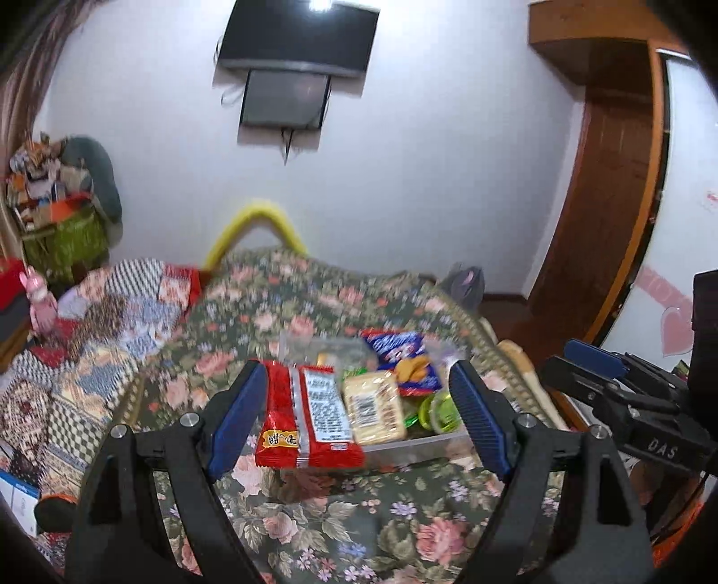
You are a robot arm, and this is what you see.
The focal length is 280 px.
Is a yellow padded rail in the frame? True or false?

True

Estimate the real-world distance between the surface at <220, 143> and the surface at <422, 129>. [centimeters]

~105.6 centimeters

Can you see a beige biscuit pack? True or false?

True

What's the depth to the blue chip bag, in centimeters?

~31.3 centimeters

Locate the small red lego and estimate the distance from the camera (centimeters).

I can't tell, because I don't see any small red lego.

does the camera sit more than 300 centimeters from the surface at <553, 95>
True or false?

False

